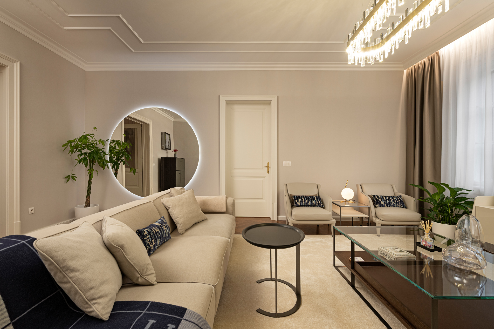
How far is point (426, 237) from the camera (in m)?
1.695
